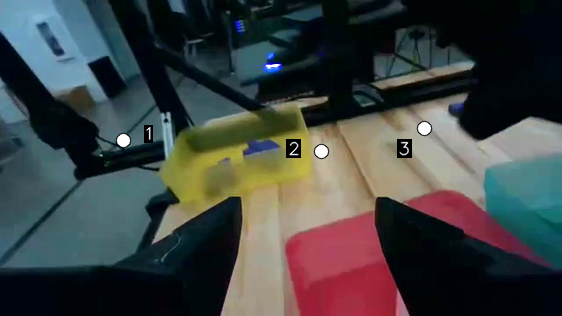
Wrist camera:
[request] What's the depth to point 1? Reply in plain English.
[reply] Roughly 319.5 cm.
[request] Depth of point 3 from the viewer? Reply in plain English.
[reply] 51.8 cm or so.
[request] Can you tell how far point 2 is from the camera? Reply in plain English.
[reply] About 53.0 cm from the camera.
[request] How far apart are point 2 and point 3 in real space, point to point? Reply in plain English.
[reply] Approximately 19.1 cm.
